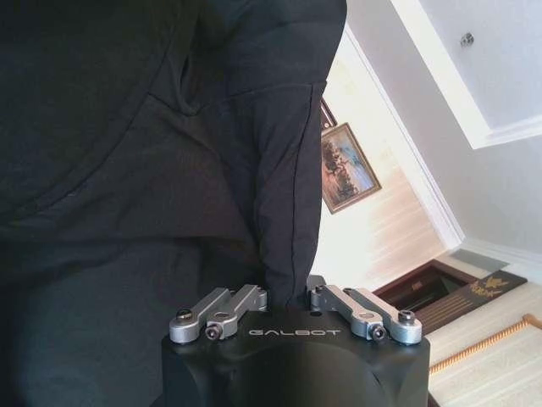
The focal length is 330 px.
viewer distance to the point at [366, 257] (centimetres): 367
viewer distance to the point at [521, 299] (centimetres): 226
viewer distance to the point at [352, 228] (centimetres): 367
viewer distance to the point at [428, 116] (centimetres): 302
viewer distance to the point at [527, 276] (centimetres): 247
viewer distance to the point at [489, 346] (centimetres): 203
